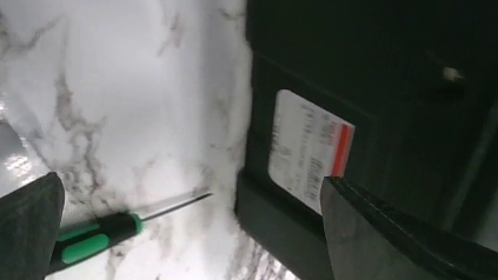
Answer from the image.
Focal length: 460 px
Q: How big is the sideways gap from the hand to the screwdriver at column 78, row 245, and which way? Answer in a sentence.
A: In the left-right direction, the screwdriver at column 78, row 245 is displaced from the claw by 4.7 cm to the left.
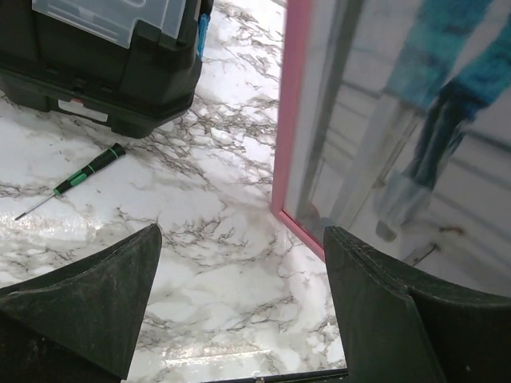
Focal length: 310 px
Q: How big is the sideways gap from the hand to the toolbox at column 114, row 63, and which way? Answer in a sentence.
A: In the left-right direction, the toolbox at column 114, row 63 is displaced from the claw by 12.5 cm to the left.
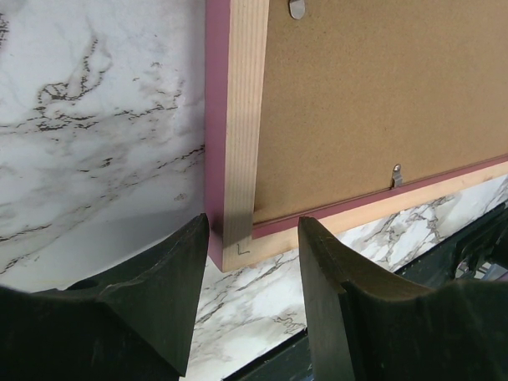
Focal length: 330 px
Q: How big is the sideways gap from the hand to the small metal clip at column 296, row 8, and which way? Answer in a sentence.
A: In the left-right direction, the small metal clip at column 296, row 8 is displaced from the claw by 1.7 cm to the right.
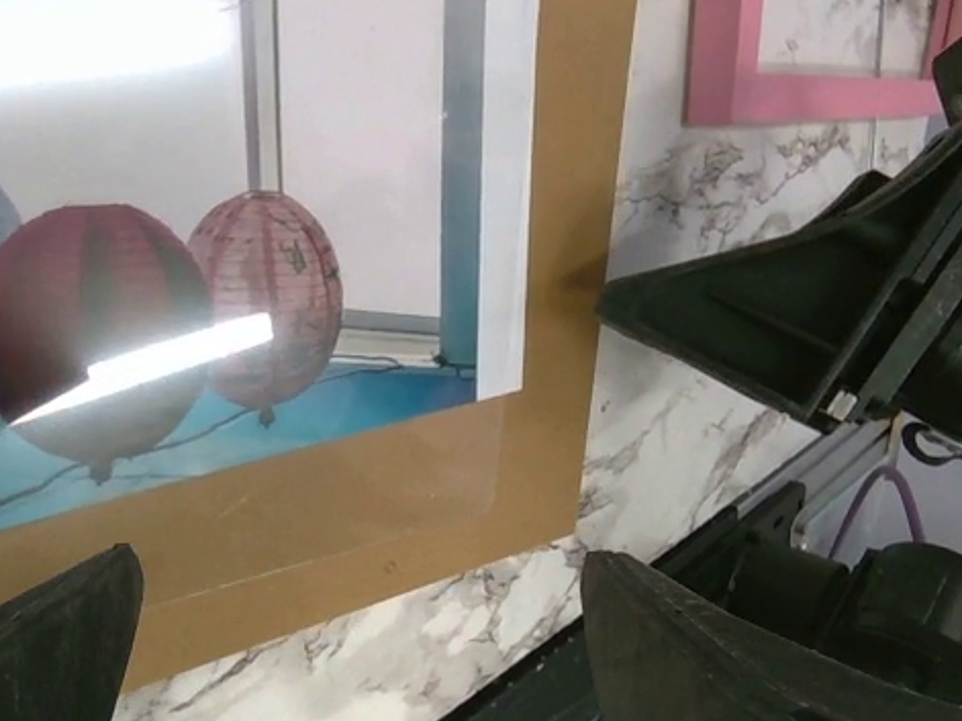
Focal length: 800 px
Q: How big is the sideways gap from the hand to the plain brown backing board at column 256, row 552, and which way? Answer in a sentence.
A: In the left-right direction, the plain brown backing board at column 256, row 552 is displaced from the claw by 3.8 cm to the left.
